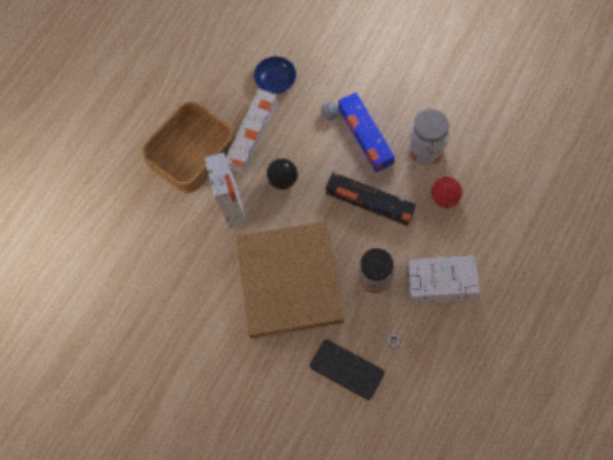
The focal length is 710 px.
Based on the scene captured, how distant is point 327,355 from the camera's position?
1.40 metres

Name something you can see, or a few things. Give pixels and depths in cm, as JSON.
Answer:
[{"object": "bowl", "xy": [275, 74], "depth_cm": 165.2}, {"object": "jar", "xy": [375, 270], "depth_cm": 136.8}, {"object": "box", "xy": [370, 199], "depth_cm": 148.9}]

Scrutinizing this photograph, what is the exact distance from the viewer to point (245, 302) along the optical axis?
1.43m

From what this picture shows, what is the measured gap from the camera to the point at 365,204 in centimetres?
149.1

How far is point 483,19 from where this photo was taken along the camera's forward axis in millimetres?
1674

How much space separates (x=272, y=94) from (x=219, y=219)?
0.30m

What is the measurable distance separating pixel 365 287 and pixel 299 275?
138 mm

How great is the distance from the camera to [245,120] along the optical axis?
1.57 meters

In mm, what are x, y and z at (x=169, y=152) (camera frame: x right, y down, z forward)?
(-298, -167, 1598)

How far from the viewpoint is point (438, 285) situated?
1386 millimetres

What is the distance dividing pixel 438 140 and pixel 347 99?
0.24 metres

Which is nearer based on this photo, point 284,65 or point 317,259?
point 317,259

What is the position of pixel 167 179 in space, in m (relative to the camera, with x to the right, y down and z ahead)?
(-0.294, -0.106, 1.556)

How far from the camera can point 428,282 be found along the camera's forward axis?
4.561ft

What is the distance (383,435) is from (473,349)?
25.2 centimetres

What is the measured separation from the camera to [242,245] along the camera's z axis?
147.6 centimetres
